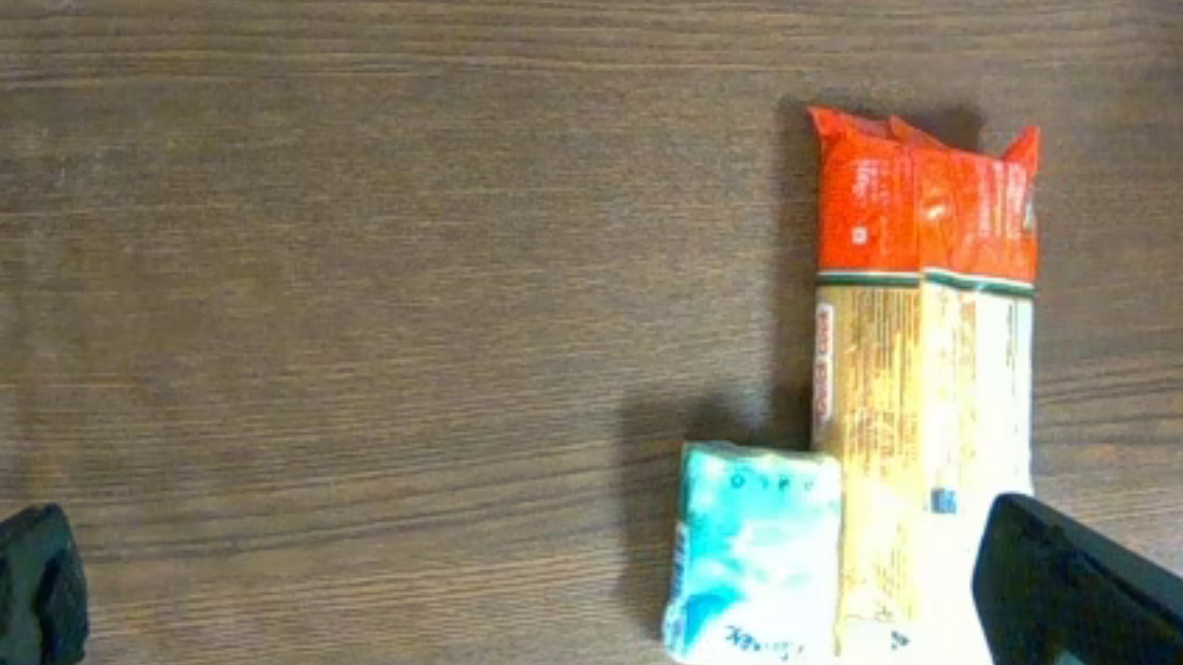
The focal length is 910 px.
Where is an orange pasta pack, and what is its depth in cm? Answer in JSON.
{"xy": [929, 211], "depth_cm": 33.3}
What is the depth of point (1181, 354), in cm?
38.6
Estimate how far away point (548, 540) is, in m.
0.329
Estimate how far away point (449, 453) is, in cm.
32.7
